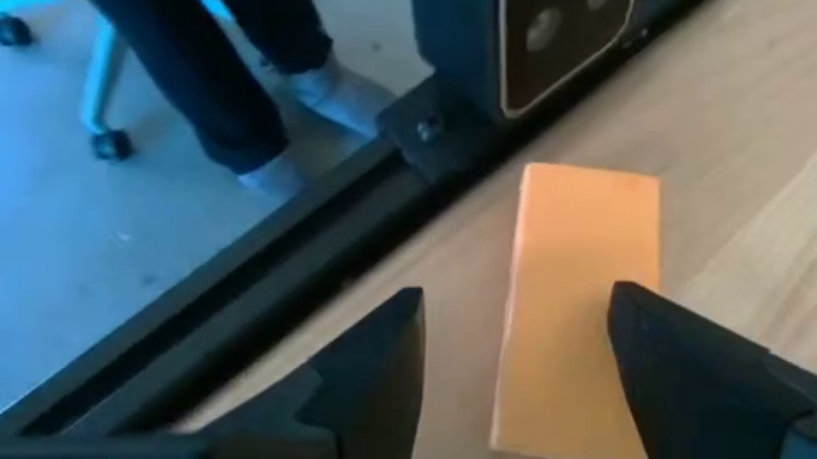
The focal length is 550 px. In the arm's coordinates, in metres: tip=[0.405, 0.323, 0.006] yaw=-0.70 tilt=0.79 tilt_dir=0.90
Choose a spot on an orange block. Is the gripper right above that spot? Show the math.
Orange block: at (590, 208)
Going straight down, the gripper lands at: (528, 315)
Offset right in the picture ≈ 0.013 m
Offset up in the picture ≈ 0.023 m
Picture right, in the arm's axes = (cos(yaw), sin(yaw)) = (cos(-0.70), sin(-0.70)) = (0.765, -0.644)
Picture up, in the arm's axes = (-sin(yaw), cos(yaw)) = (0.644, 0.765)
Move = offset right · picture right + offset up · picture up = 0.013 · (0.765, -0.644) + 0.023 · (0.644, 0.765) = (0.025, 0.009) m
New position = tip + move = (0.405, 0.323) + (0.025, 0.009) = (0.430, 0.332) m
Distance to move = √(0.025² + 0.009²) = 0.027 m
Lined up (within 0.02 m)? 0.027 ≥ 0.02, so no
